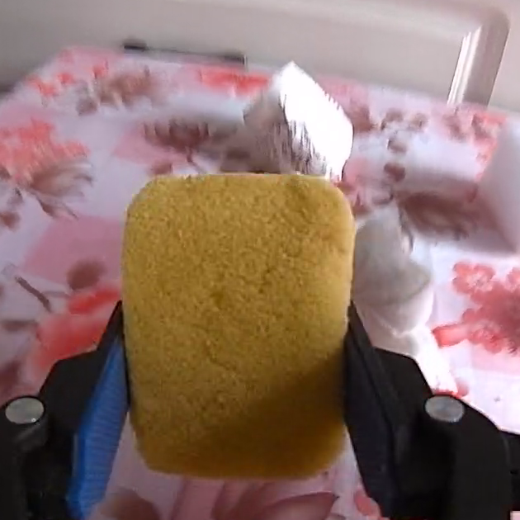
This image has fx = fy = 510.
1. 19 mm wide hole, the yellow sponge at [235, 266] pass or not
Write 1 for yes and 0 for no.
0
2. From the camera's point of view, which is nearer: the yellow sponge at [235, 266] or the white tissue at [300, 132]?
The yellow sponge.
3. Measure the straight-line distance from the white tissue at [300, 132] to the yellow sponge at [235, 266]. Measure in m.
0.210 m.
